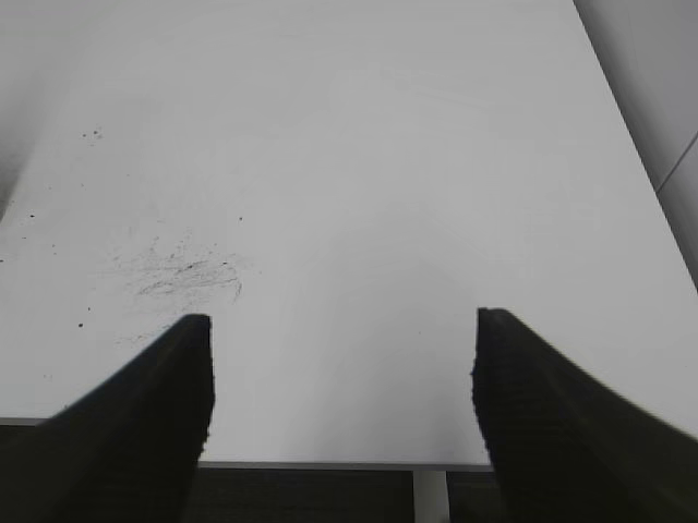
(1) Depth check: which is nearer the camera, pixel x=408, y=214 or pixel x=129, y=335?
Solution: Depth-wise, of pixel x=408, y=214 and pixel x=129, y=335, the nearer is pixel x=129, y=335.
(2) Need depth of pixel x=581, y=336 from the camera.
Solution: Measured from the camera, pixel x=581, y=336 is 387 mm away.
(3) What distance separates pixel x=76, y=163 from the camera?
Solution: Pixel x=76, y=163 is at a depth of 472 mm.
(4) what depth is pixel x=554, y=240 at
Solution: The distance between the camera and pixel x=554, y=240 comes out to 437 mm.
(5) What is the depth value of pixel x=489, y=151?
Solution: The z-distance from the camera to pixel x=489, y=151 is 495 mm.
(6) Report the depth value at pixel x=500, y=228.
Solution: Judging by eye, pixel x=500, y=228 is 442 mm from the camera.
